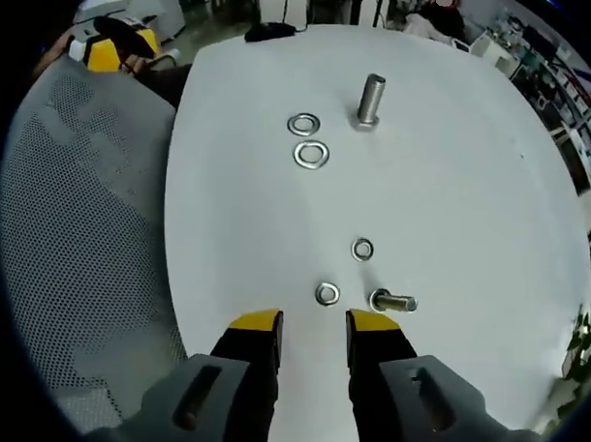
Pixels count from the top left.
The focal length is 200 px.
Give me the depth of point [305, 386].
13 cm
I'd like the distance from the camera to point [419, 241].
17 cm
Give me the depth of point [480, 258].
16 cm
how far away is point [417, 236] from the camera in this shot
17 cm
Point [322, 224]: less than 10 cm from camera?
Nope
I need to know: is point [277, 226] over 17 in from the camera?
Nope
